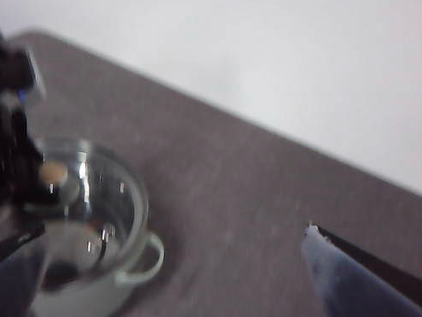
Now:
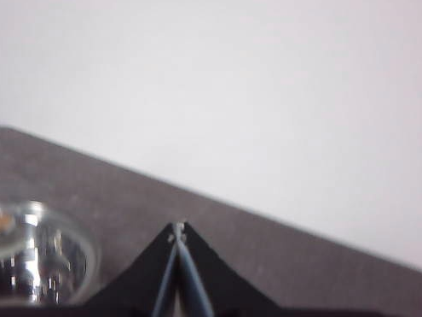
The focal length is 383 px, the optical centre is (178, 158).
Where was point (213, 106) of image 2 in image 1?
[265, 24]
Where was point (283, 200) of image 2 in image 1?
[329, 130]
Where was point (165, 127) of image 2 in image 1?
[210, 44]
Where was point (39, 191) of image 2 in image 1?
[81, 111]
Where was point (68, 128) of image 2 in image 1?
[105, 37]
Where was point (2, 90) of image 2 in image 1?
out of view
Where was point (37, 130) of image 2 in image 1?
[72, 36]
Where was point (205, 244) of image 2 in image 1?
on the gripper
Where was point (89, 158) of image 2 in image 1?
[127, 71]
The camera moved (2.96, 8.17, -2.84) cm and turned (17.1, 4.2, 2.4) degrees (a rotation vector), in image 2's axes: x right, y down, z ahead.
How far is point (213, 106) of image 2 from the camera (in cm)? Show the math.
Match in image 1: (265, 24)
Lens distortion: small
With the camera's turn undone = (265, 24) rotated by (-17.1, -4.2, -2.4) degrees = (229, 142)
Shift in y = 142 - 106 = 36 px
Pixels from centre = 142 - 158 = -16 px
Depth = (focal length * move down - pixels from centre * move ahead) / shift = (383 * 8.17 - (-16) * (-2.84)) / 36 = (3129.11 - 45.44) / 36 = 3083.67 / 36 = 85.7 cm
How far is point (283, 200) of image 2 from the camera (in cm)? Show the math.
Match in image 1: (329, 130)
Lens distortion: small
With the camera's turn undone = (329, 130) rotated by (-17.1, -4.2, -2.4) degrees = (301, 239)
Shift in y = 239 - 200 = 39 px
Pixels from centre = 239 - 158 = 81 px
Depth = (focal length * move down - pixels from centre * move ahead) / shift = (383 * 8.17 - 81 * (-2.84)) / 39 = (3129.11 - (-230.04)) / 39 = 3359.15 / 39 = 86.1 cm
